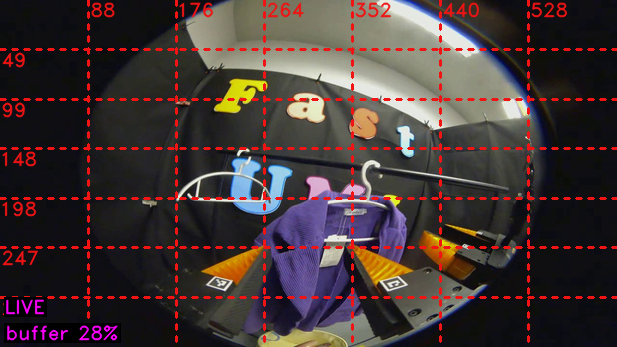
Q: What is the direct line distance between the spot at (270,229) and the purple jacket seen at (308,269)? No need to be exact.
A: 0.10 meters.
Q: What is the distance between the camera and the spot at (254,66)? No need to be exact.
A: 1.25 meters.
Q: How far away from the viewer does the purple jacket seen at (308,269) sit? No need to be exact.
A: 0.19 meters.
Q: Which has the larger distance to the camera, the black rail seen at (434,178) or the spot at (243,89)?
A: The spot at (243,89).
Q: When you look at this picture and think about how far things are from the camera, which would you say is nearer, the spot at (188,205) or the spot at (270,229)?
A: The spot at (270,229).
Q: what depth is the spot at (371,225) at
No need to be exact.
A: 0.30 meters.
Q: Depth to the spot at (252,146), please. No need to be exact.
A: 0.76 meters.
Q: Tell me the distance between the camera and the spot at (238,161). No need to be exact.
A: 0.75 meters.
